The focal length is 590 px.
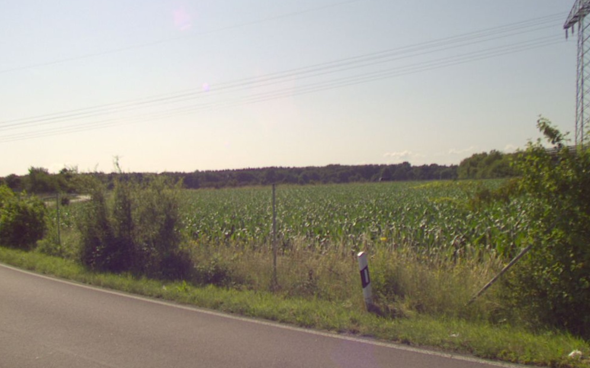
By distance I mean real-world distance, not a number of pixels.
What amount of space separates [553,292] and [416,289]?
72.7 inches

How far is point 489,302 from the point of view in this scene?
26.7ft

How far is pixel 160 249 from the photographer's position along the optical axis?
42.1 ft

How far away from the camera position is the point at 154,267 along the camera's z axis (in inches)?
502

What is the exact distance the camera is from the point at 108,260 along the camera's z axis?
45.3ft

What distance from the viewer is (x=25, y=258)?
16.5 meters

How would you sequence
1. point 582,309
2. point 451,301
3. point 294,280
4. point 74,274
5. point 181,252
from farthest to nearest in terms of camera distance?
1. point 74,274
2. point 181,252
3. point 294,280
4. point 451,301
5. point 582,309

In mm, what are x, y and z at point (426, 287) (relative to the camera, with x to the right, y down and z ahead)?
(1974, 1530, 9145)

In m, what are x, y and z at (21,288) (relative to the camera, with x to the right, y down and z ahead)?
(-5.45, 2.02, 11.26)

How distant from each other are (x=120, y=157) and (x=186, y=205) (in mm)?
2330

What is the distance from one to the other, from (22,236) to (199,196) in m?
9.81

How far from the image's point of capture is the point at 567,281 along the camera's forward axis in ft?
25.7

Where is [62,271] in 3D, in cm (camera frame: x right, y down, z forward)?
(-543, 199, 1330)

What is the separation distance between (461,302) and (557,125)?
101 inches

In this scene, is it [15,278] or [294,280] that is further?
[15,278]

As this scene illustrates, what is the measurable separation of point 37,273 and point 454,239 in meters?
9.85

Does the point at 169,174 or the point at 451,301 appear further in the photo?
the point at 169,174

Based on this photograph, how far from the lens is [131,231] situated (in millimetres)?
13609

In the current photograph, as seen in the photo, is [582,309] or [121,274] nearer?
[582,309]

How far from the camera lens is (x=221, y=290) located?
1089cm

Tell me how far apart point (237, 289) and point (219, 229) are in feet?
18.4

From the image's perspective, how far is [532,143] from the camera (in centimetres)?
769

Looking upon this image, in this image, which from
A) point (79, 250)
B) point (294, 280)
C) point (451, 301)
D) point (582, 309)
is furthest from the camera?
point (79, 250)
